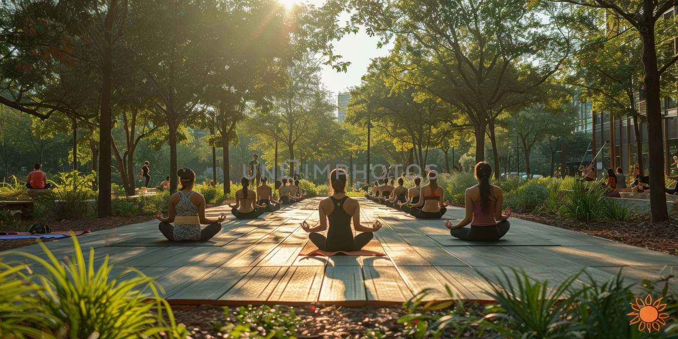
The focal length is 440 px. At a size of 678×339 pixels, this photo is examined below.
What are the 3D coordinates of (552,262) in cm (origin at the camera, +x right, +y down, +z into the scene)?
(287, 124, 590)

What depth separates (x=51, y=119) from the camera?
24141 mm

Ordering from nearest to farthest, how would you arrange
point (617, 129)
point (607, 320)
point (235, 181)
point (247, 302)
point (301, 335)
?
1. point (607, 320)
2. point (301, 335)
3. point (247, 302)
4. point (617, 129)
5. point (235, 181)

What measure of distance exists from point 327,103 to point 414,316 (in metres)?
39.4

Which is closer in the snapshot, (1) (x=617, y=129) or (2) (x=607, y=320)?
(2) (x=607, y=320)

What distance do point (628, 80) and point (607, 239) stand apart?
66.1 feet

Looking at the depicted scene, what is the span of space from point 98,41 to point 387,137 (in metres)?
30.8

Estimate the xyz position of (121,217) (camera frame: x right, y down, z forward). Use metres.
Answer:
(-6.94, 1.52, 14.02)

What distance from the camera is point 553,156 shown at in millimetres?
51562

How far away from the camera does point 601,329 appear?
2396mm

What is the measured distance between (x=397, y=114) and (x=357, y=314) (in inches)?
1362

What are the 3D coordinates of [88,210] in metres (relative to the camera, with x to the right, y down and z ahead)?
(-8.07, 1.33, 14.19)

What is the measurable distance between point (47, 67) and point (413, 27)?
1546cm

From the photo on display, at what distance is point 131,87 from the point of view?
1866 centimetres

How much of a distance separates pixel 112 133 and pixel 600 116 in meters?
54.3

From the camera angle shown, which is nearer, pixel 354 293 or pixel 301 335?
pixel 301 335

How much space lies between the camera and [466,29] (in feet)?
74.8

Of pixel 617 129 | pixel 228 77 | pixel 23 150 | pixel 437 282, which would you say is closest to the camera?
pixel 437 282

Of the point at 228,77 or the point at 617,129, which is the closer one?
the point at 228,77

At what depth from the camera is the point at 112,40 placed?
15.4m

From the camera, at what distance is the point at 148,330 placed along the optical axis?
8.04 feet

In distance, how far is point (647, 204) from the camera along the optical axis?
11281 millimetres

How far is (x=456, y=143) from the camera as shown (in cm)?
4025
